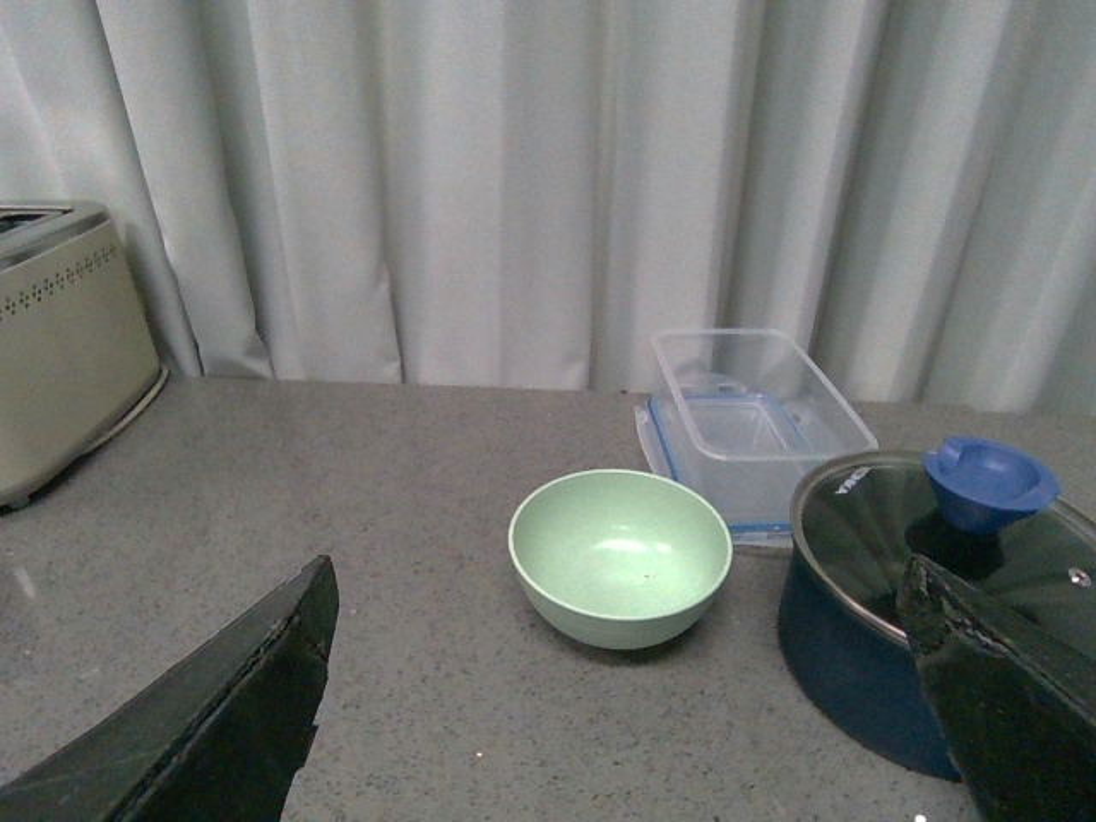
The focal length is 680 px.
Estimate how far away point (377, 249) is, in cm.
64.2
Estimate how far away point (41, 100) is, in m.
0.573
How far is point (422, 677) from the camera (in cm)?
39.6
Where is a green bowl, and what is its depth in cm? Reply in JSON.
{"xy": [619, 552], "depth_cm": 47.5}
